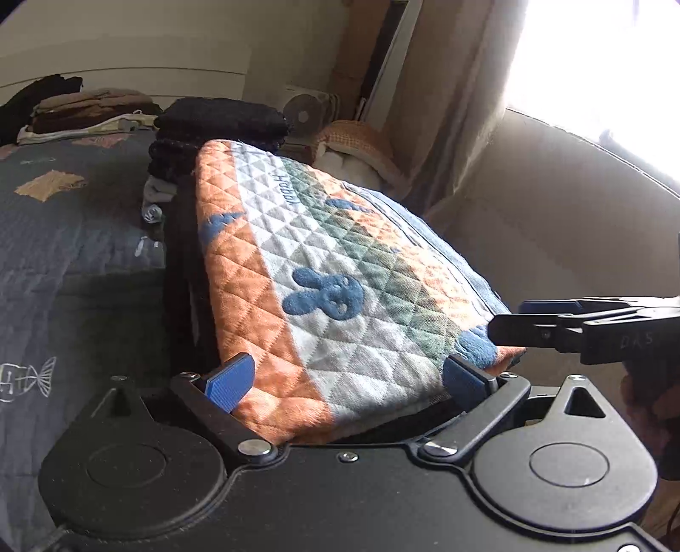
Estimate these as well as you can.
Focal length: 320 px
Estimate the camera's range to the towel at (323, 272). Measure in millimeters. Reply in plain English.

The estimated depth of the towel at (323, 272) from the camera is 217 mm.

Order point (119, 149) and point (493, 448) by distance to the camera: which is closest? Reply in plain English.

Point (119, 149) and point (493, 448) differ in depth, and the closer of them is point (493, 448).

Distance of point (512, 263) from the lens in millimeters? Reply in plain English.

Measured from the camera, point (512, 263) is 950 mm away.

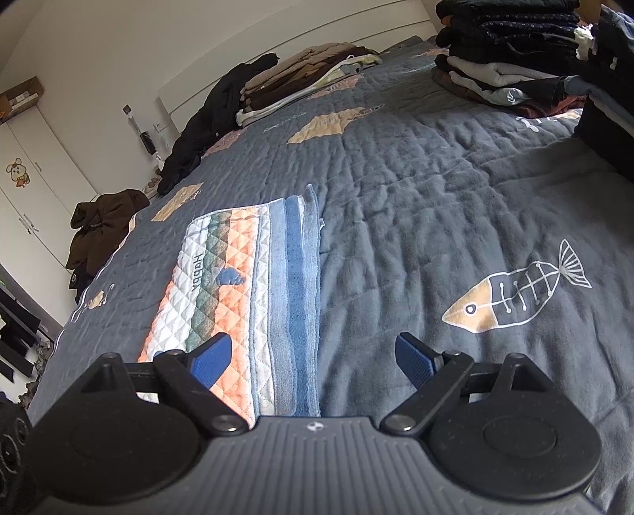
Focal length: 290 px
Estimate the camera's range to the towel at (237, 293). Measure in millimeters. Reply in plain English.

The estimated depth of the towel at (237, 293) from the camera is 330 mm.

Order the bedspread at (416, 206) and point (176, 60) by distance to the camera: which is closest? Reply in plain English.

The bedspread at (416, 206) and point (176, 60) differ in depth, and the closer of them is the bedspread at (416, 206).

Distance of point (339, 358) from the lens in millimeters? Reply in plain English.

Measured from the camera, point (339, 358) is 233 mm away.

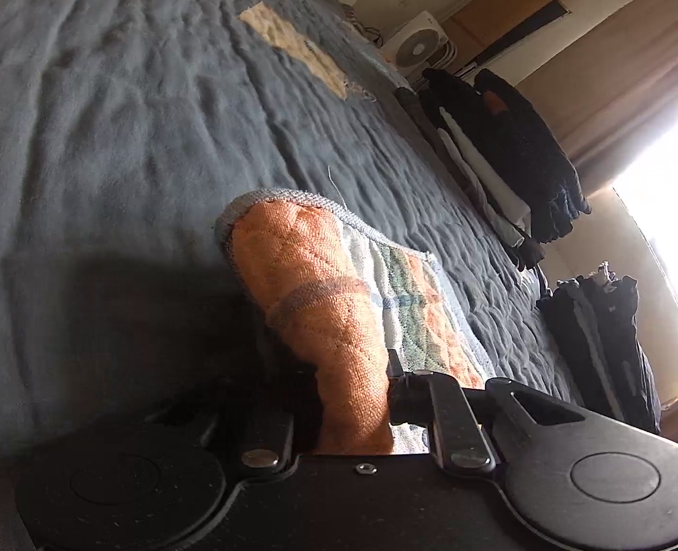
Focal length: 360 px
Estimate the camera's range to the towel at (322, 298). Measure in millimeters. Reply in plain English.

The estimated depth of the towel at (322, 298) from the camera is 92 mm.

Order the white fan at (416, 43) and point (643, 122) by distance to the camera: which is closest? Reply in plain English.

The white fan at (416, 43) and point (643, 122) differ in depth, and the closer of them is point (643, 122).

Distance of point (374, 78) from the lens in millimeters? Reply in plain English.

Measured from the camera, point (374, 78) is 666 mm away.

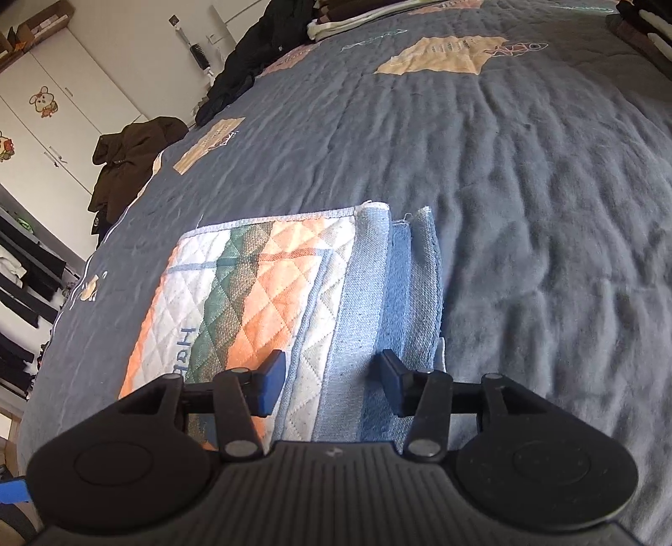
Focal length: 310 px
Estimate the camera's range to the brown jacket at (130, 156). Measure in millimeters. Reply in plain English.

The estimated depth of the brown jacket at (130, 156) from the camera is 883 mm.

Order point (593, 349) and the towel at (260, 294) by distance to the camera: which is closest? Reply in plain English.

Point (593, 349) and the towel at (260, 294) differ in depth, and the closer of them is point (593, 349).

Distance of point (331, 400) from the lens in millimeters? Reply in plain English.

Measured from the camera, point (331, 400) is 143 mm away.

